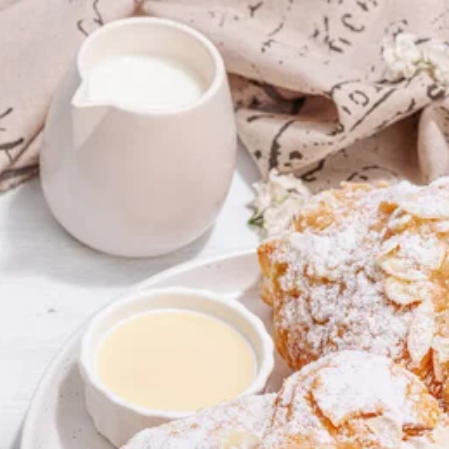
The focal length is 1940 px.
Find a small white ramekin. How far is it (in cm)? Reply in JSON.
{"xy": [143, 302], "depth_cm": 67.5}
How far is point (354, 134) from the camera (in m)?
0.76
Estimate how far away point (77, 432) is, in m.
0.66
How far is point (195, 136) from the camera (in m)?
0.70
